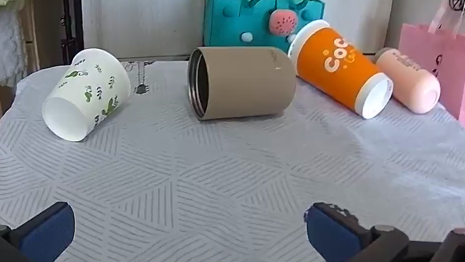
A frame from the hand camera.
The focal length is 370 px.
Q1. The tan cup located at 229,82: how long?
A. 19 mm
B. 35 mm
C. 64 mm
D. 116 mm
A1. D

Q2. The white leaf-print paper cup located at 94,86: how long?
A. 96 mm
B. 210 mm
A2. A

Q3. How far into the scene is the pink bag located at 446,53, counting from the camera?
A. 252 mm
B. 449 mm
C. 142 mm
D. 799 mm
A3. D

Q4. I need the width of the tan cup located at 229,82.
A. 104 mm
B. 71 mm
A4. B

